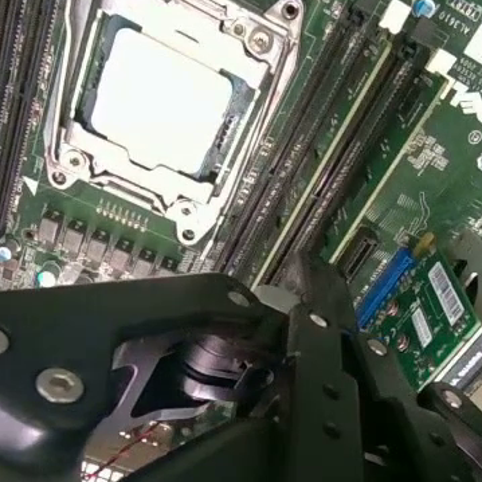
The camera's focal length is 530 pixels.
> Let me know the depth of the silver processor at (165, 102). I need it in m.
0.189 m.
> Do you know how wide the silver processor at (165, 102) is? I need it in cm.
4.4 cm.
